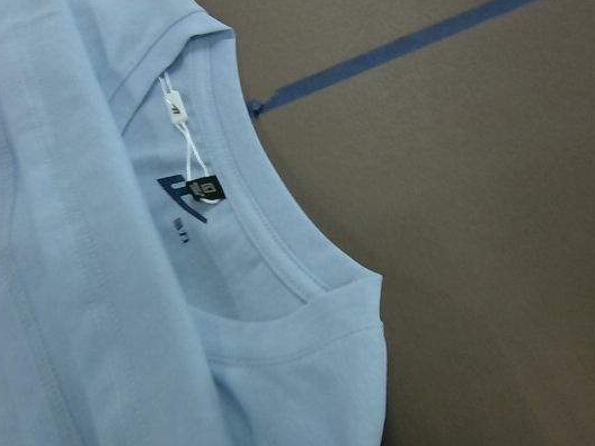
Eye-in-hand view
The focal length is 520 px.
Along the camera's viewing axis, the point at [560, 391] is 0.187 m out.
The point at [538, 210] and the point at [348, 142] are 0.087 m apart.
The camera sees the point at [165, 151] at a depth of 0.252 m.
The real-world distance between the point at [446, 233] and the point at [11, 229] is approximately 0.189 m.
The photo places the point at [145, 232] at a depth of 0.213 m.
